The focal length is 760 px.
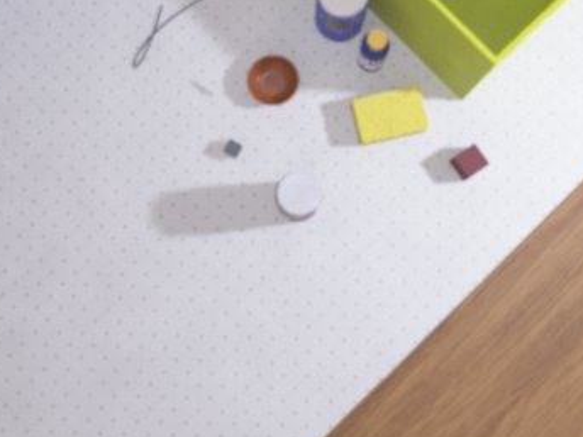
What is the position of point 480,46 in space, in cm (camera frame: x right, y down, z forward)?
(26.0, -23.8, 102.6)

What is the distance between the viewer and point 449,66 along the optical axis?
1.167 metres

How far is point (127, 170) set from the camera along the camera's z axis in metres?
1.240

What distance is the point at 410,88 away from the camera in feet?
3.960

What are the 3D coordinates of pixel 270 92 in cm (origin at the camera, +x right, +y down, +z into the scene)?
(-3.5, -21.1, 124.3)

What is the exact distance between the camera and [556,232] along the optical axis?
190.8 cm

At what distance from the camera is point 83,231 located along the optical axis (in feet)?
4.045

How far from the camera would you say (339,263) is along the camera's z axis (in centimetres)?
122.6

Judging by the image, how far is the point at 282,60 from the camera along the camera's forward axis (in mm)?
1230

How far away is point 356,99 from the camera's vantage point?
120.7 centimetres

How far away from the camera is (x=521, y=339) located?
1.890m
